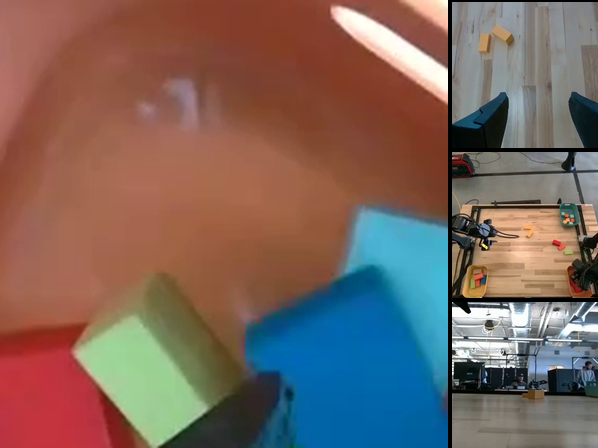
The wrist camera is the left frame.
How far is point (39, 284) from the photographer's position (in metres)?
0.162

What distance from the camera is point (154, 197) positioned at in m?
0.155

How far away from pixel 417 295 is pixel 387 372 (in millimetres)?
19

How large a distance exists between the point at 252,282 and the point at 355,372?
37mm

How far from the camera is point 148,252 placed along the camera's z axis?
0.158 meters

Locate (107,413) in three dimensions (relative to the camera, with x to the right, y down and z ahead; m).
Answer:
(-0.023, 0.039, 0.144)

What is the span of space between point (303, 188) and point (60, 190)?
52 millimetres

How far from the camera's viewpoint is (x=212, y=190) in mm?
153

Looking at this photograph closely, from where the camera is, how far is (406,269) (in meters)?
0.138

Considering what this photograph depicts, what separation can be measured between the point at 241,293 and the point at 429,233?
1.78 inches

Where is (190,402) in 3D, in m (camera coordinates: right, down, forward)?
(-0.006, 0.033, 0.129)

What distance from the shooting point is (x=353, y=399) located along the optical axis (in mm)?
130

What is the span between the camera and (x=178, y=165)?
0.501 ft

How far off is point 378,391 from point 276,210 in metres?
0.046

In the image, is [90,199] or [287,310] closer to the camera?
[287,310]

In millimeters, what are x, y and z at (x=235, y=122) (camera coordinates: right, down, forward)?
(3, -21, 150)

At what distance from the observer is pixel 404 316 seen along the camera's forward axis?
129 millimetres

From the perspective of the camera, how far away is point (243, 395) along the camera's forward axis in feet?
0.315

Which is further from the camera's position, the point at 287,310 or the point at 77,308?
the point at 77,308

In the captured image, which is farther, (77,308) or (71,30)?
(77,308)

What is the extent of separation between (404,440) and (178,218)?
0.220 feet
